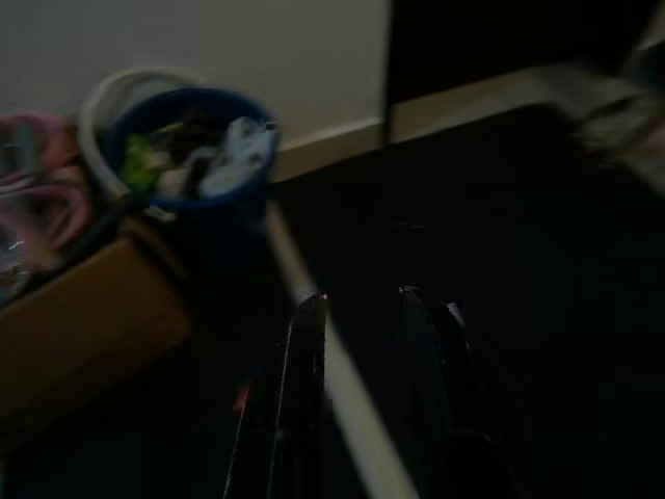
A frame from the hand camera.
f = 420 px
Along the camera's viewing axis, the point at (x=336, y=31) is 34.7 inches out.
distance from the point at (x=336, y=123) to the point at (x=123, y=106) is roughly 19.0 inches
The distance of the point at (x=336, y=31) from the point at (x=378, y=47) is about 4.5 inches.
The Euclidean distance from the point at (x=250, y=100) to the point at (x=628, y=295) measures 33.6 inches.
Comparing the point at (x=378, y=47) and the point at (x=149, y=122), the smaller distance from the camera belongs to the point at (x=149, y=122).
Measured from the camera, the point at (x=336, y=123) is 41.9 inches away.
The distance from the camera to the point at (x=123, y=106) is 31.9 inches.
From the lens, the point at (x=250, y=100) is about 32.9 inches away.
